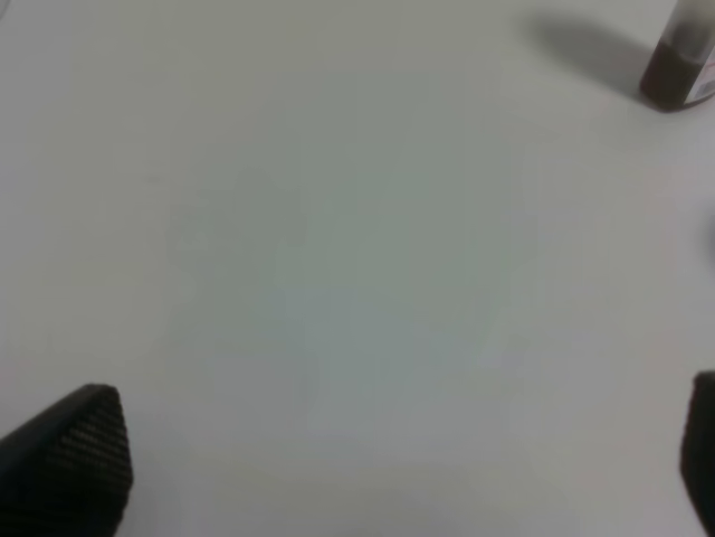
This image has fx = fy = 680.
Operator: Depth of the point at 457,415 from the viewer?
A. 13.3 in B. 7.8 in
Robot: A
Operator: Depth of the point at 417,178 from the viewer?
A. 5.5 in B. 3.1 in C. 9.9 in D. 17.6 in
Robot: D
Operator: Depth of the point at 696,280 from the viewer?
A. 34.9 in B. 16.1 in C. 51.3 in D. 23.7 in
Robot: B
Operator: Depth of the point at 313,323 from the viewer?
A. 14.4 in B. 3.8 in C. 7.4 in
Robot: A
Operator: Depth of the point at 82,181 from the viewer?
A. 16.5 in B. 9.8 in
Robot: A
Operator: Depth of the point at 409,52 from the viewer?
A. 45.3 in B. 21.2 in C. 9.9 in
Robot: B
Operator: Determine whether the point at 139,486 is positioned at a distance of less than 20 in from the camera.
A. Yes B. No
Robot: A
